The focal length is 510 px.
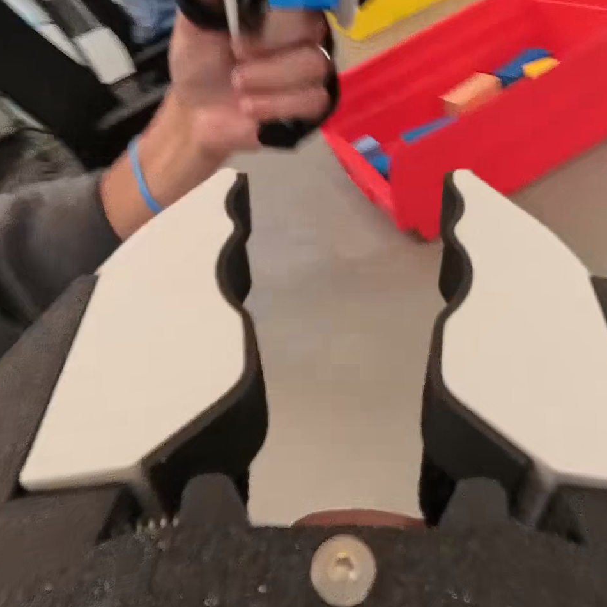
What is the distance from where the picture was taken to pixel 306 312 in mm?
456

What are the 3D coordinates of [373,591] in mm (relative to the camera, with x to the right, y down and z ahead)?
(7, 26, 53)

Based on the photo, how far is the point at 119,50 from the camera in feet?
6.29

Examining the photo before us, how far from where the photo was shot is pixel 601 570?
0.05m

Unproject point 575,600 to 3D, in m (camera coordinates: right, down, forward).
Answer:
(0.026, 0.026, 0.051)

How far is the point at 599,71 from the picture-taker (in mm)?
369

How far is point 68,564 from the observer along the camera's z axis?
61 millimetres

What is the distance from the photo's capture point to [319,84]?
0.929 ft

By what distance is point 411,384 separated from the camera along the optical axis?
1.183ft

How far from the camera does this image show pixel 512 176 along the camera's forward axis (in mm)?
419

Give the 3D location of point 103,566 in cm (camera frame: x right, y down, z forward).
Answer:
(-1.8, 2.4, 5.7)

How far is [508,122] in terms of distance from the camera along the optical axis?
1.242 ft
